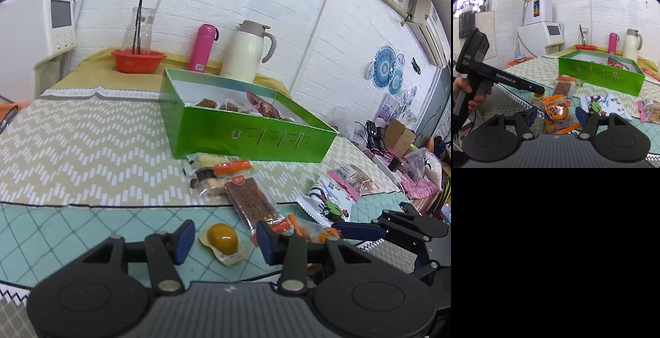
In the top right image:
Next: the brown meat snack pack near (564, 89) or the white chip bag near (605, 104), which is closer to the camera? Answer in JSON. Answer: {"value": "white chip bag"}
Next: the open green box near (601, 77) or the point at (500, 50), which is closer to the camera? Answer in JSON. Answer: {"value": "open green box near (601, 77)"}
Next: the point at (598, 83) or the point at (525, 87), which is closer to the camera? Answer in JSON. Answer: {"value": "point at (525, 87)"}
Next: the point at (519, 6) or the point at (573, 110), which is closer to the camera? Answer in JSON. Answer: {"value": "point at (573, 110)"}
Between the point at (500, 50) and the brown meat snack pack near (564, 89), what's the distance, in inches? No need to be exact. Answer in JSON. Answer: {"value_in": 38}
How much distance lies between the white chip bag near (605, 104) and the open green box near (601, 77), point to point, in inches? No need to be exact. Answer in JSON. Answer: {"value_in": 4}
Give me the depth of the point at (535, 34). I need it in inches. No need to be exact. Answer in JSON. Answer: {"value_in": 31}
